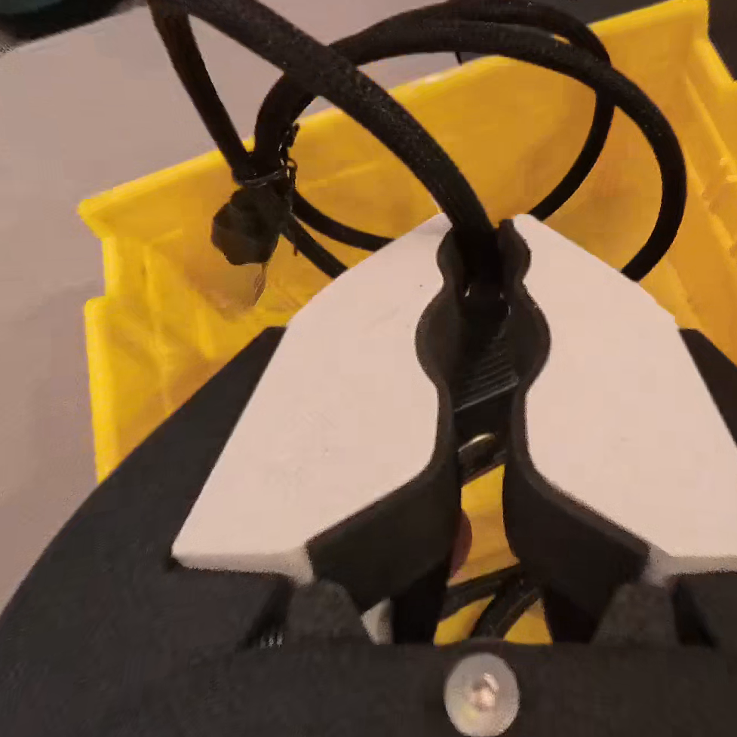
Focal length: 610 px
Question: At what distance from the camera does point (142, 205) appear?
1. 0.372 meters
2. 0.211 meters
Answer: 2. 0.211 meters

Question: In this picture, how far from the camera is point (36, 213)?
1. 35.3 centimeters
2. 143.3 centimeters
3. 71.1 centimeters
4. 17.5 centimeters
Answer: 1. 35.3 centimeters

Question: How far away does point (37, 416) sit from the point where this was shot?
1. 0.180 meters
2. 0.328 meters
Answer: 2. 0.328 meters

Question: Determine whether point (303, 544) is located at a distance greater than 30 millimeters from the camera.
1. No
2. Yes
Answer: 2. Yes

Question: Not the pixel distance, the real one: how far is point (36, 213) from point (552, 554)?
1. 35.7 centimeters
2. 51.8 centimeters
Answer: 1. 35.7 centimeters

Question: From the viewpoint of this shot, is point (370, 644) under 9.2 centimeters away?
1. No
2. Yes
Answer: 2. Yes

